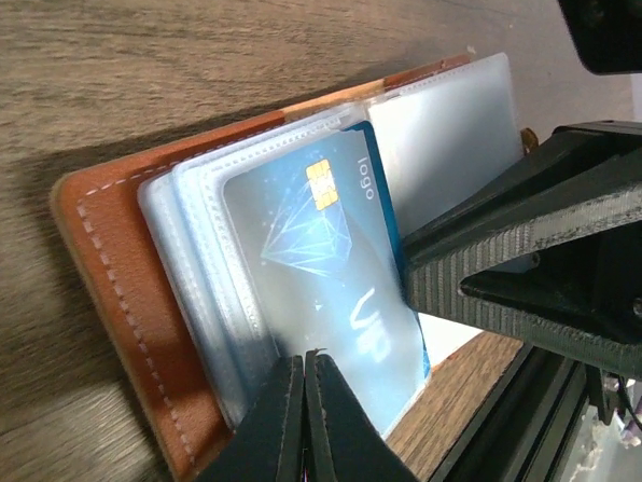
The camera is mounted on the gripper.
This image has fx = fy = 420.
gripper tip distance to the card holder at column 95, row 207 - 2 inches.
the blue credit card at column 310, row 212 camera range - 4 inches.
